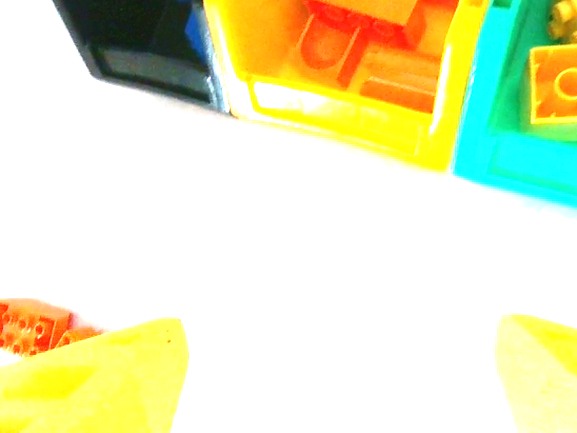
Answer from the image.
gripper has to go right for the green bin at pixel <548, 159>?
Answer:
yes
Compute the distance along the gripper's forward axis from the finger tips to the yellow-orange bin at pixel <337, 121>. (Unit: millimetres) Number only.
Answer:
129
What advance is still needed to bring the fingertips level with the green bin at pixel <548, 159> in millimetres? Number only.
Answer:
84
